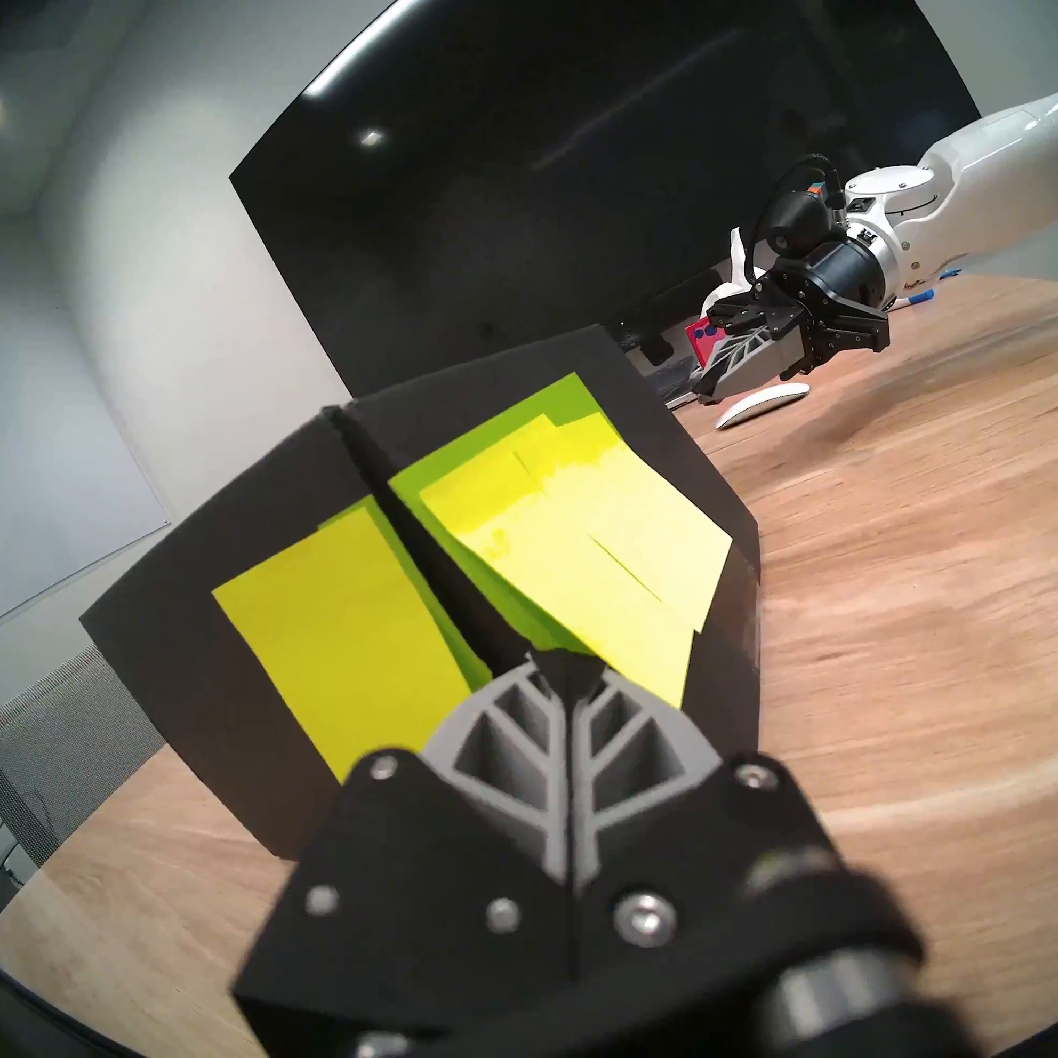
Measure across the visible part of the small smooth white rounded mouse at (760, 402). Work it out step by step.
Actual size ≈ 10.3 cm
Edges: (718, 419), (805, 384)
Apparent size = √((805 - 718)² + (419 - 384)²) = 94 px
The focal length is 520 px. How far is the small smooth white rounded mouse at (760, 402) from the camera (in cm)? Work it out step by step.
Distance = focal length · actual size / apparent size = 520 · 10.3 / 94 = 57.0 cm
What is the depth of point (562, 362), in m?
0.220
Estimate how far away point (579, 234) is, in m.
1.112
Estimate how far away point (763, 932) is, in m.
0.046
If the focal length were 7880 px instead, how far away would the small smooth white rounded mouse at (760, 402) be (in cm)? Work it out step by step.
Distance = focal length · actual size / apparent size = 7880 · 10.3 / 94 = 863.4 cm
